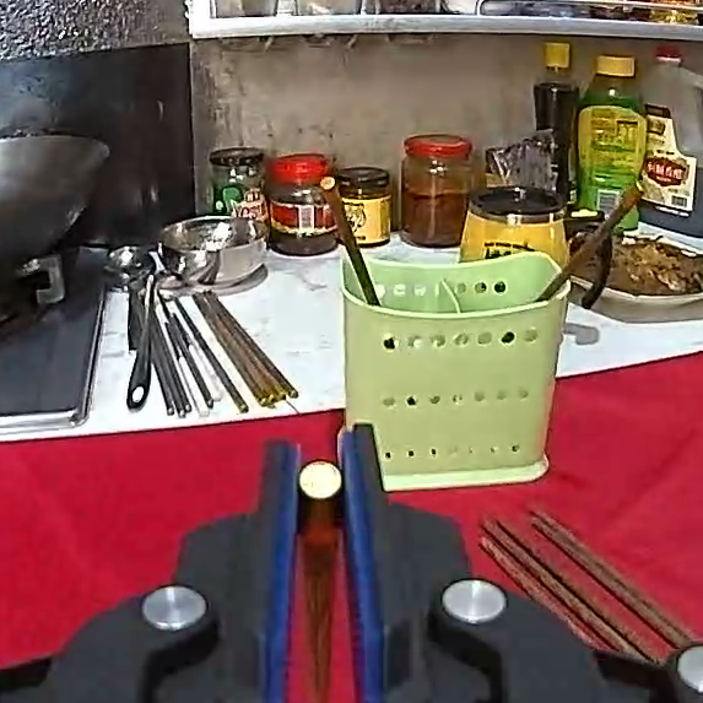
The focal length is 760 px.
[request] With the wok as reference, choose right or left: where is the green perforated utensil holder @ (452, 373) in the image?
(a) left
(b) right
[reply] b
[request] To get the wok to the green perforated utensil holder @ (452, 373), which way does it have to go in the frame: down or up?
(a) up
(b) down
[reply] b
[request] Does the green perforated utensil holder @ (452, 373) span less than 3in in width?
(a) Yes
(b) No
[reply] b
